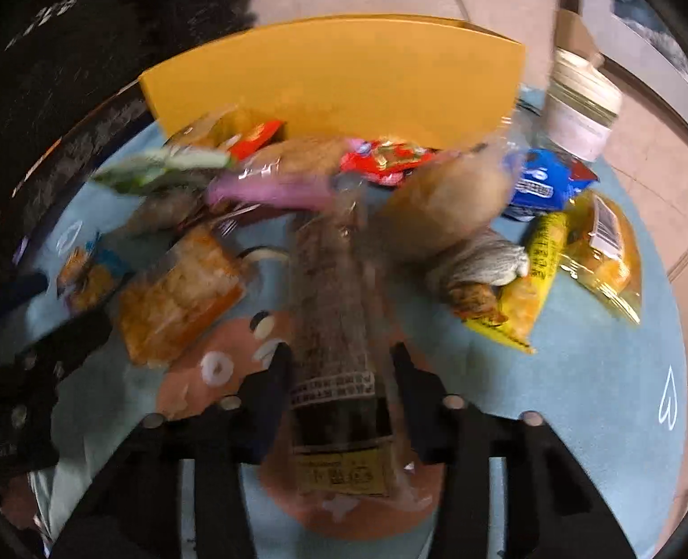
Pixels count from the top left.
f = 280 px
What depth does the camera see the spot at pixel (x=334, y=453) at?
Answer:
8.1 cm.
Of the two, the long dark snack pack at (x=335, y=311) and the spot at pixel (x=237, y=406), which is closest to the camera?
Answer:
The spot at pixel (x=237, y=406).
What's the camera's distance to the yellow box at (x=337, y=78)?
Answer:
15.5 cm.
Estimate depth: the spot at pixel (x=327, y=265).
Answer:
12.0 cm.
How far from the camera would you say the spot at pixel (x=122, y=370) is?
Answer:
13.0 cm.
